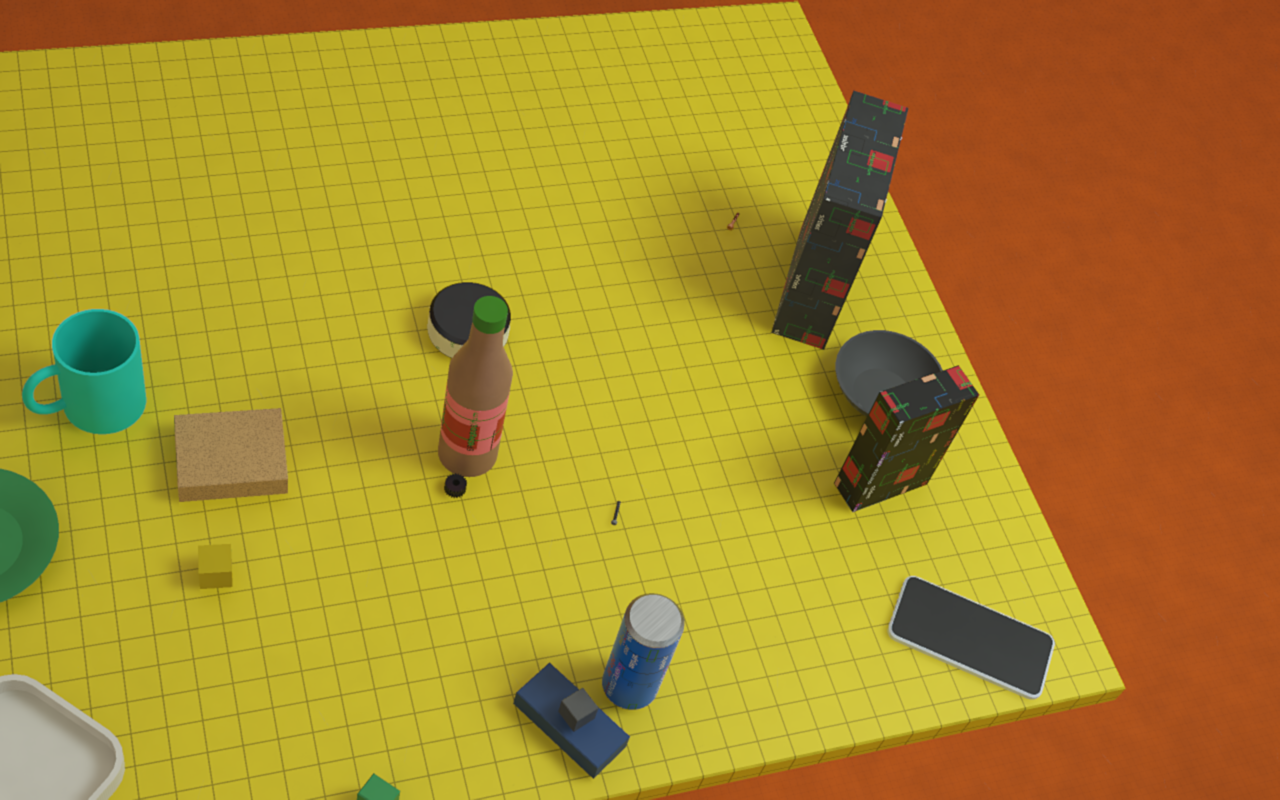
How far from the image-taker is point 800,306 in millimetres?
1763

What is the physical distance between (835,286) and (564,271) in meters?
0.300

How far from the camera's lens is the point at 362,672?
149.4 cm

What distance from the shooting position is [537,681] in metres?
1.491

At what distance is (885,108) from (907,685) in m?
0.596

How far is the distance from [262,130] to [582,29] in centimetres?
42.9

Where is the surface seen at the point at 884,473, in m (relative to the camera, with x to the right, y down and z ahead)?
(0.244, 0.073, 1.643)

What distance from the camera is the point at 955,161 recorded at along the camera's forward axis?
10.639ft

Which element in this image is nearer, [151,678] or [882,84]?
[151,678]

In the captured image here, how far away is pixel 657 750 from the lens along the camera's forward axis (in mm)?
1500

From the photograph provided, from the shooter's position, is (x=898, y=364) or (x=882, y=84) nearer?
(x=898, y=364)

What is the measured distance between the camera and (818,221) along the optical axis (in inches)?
65.33

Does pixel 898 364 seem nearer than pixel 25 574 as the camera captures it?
No

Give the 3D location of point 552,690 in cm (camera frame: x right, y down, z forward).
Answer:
(-7.9, 26.2, 148.8)

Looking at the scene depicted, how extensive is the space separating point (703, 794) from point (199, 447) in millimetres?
1094

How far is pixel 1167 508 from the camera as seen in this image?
283.3 cm

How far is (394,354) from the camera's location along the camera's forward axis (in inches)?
67.11

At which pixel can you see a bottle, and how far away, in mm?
(477, 394), 1522 mm
